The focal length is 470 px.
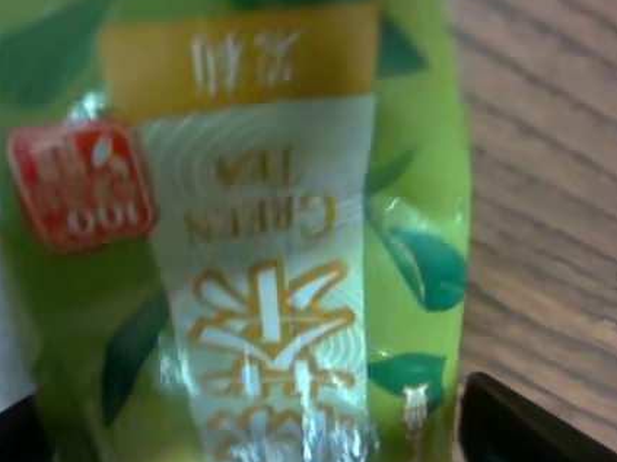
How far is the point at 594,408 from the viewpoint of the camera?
137 millimetres

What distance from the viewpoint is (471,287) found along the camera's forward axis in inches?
4.41

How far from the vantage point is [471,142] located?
99 mm

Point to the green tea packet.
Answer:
(247, 226)

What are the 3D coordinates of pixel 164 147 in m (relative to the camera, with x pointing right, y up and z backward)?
(-0.019, 0.011, -0.062)

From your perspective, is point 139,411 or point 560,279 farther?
point 560,279

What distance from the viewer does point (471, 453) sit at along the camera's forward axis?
92 millimetres

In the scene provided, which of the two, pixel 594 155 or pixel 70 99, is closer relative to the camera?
pixel 70 99

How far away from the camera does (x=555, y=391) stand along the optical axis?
13.1 centimetres

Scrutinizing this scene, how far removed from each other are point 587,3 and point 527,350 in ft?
0.26

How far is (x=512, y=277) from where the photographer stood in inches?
4.50

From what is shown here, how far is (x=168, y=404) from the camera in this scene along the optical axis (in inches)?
2.75

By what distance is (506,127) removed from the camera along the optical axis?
0.10 m

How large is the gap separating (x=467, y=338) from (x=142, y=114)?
0.301 feet

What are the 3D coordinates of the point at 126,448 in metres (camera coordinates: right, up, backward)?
(-0.028, -0.033, -0.071)

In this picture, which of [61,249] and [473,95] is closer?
[61,249]
